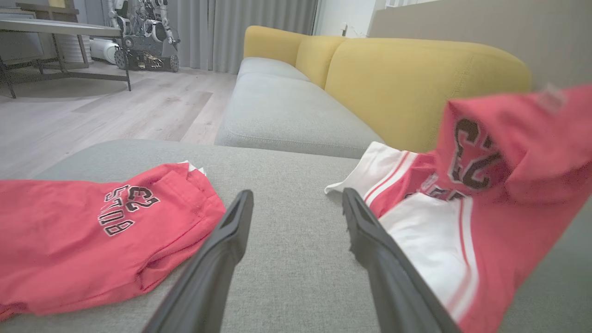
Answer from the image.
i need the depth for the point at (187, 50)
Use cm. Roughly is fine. 311 centimetres
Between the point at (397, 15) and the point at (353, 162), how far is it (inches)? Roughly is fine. 54 inches
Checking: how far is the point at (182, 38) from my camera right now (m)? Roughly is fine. 3.03 metres
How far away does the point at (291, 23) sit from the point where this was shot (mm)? 3160 millimetres
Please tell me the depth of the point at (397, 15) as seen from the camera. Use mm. 1345 millimetres
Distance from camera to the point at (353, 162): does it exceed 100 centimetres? Nope
